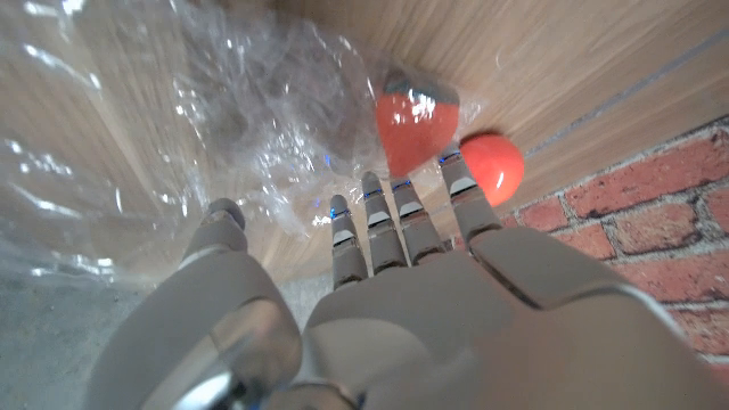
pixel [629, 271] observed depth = 16.3 inches.
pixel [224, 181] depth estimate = 7.1 inches.
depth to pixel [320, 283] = 33.5 inches.
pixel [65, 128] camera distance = 4.7 inches.
